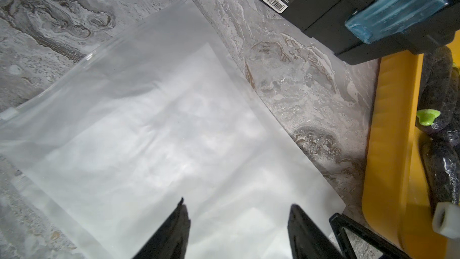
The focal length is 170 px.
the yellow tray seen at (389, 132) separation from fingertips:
11.0 in.
